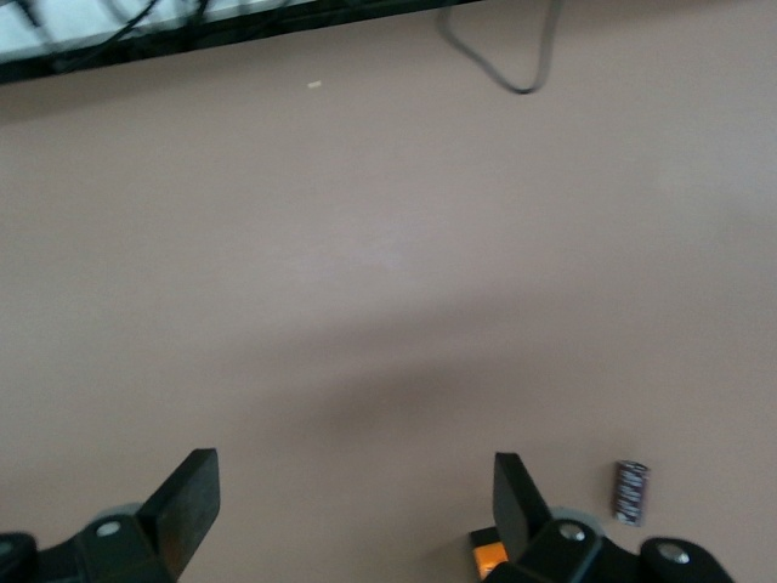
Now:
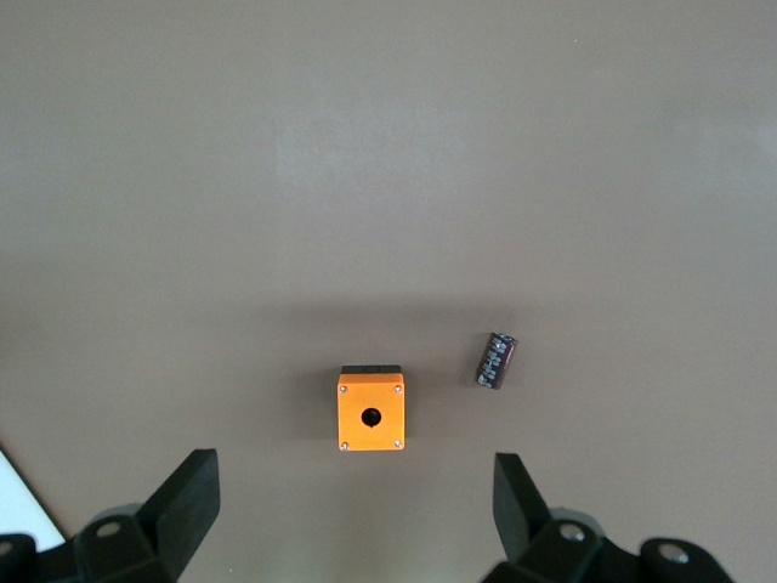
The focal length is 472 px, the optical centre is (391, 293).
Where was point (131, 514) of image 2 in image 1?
on the gripper
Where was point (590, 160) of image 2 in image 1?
[675, 269]
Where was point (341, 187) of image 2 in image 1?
[435, 351]
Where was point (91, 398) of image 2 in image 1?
out of view
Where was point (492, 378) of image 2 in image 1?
[633, 515]
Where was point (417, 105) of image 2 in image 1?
[493, 255]
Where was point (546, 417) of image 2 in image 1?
[696, 539]
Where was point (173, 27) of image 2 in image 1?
[241, 235]
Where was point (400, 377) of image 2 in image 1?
hidden
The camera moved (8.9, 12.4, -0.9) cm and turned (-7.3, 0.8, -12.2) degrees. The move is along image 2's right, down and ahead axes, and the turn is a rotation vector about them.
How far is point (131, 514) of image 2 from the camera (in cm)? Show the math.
Match in image 1: it moves with the camera, so can't triangulate
Depth by eye: about 11.5 cm
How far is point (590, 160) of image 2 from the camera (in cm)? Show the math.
Match in image 1: (675, 269)
Lens distortion: small
Corrected for the turn = (675, 269) rotated by (7.3, -0.8, 12.2) degrees = (673, 269)
Parallax in y = 269 - 160 = 109 px
Pixels from centre = 269 - 293 = -24 px
Depth = (focal length * move down - pixels from centre * move ahead) / parallax = (472 * 12.4 - (-24) * (-0.9)) / 109 = (5852.8 - 21.6) / 109 = 5831.2 / 109 = 53.5 cm
